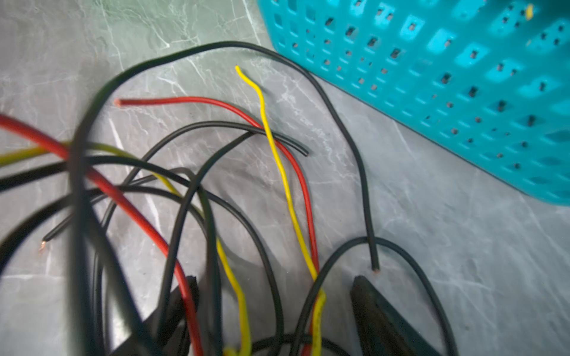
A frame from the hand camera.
Query: How far apart sideways are the gripper tips and the teal basket near (x=462, y=68), and in what direction? (Unit: centimeters) Digits only. Count right as positive.
Result: 7
Query: From the fingertips, how far forward (along the gripper axis) is the teal basket near (x=462, y=68)? (Unit: centimeters) Digits only.
Result: 2
